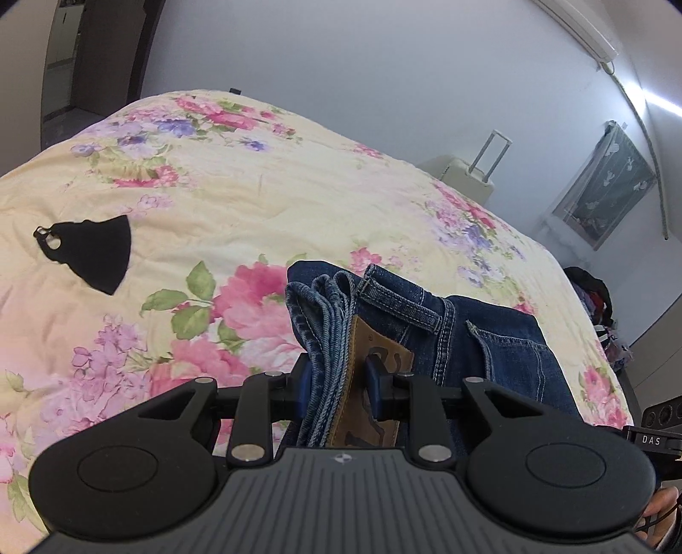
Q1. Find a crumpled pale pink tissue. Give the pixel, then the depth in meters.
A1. I don't see the crumpled pale pink tissue anywhere in the frame.

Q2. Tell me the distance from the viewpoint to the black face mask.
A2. Estimated at 0.307 metres.

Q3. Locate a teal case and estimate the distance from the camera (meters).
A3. This photo doesn't show any teal case.

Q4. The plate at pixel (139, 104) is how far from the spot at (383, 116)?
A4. No plate in view, so I can't say.

